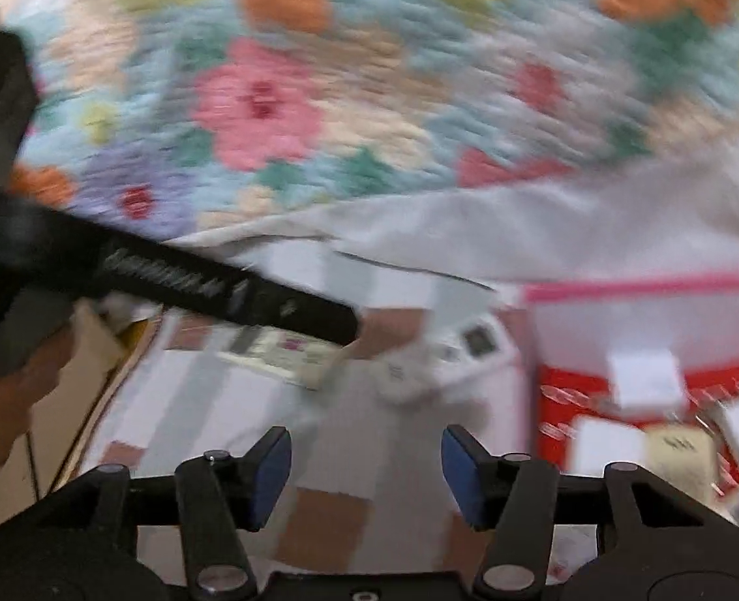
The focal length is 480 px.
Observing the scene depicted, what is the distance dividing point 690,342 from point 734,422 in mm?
76

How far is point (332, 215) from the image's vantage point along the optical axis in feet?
1.717

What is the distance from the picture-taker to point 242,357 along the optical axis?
1.668 ft

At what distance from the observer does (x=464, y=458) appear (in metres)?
0.115

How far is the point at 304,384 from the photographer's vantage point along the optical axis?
464 millimetres

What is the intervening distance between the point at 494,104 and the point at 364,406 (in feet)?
0.935

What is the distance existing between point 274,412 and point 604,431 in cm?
30.5

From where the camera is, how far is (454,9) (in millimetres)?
300

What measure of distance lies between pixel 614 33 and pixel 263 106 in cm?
36.4

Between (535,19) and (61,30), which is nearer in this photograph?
(535,19)

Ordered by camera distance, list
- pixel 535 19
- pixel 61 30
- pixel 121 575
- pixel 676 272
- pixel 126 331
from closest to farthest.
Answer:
pixel 121 575
pixel 535 19
pixel 676 272
pixel 61 30
pixel 126 331

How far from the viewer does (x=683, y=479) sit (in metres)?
0.263

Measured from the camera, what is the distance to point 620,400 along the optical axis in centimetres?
32.4

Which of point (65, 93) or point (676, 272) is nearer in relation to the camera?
point (676, 272)

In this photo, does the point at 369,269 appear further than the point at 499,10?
Yes

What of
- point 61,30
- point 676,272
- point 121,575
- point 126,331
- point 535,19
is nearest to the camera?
point 121,575

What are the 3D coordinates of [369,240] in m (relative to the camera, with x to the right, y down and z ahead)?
(0.000, -0.063, 0.513)

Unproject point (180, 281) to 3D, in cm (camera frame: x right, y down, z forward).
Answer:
(-5.5, -0.6, 13.6)

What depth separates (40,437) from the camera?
47.4 cm

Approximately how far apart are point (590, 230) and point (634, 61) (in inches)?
6.80

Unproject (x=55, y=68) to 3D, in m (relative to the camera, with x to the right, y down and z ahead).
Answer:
(-0.379, -0.290, 0.453)

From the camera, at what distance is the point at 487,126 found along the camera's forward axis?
37.9cm

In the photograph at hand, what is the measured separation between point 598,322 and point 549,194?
128 mm
